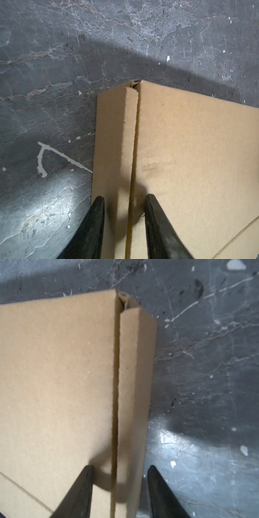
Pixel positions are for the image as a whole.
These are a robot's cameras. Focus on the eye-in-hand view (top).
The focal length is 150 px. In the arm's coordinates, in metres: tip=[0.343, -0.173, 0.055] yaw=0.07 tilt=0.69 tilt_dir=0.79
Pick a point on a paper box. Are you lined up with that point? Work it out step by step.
Paper box: pixel (198, 157)
Where the gripper would land if lowered vertically: (123, 206)
Gap right in the picture ~ 0.070 m
Gap up in the picture ~ 0.022 m
Picture right, in the arm's axes = (cos(yaw), sin(yaw)) = (cos(0.07), sin(0.07)) = (0.998, 0.070)
Picture up, in the arm's axes = (-sin(yaw), cos(yaw)) = (-0.070, 0.998)
Move = gap right * picture right + gap up * picture up = 0.070 * (0.998, 0.070) + 0.022 * (-0.070, 0.998) = (0.068, 0.027) m
New position = tip + move = (0.343, -0.173) + (0.068, 0.027) = (0.411, -0.146) m
Distance to move = sqrt(0.068**2 + 0.027**2) = 0.073 m
Lined up (within 0.02 m)? 0.073 >= 0.02, so no
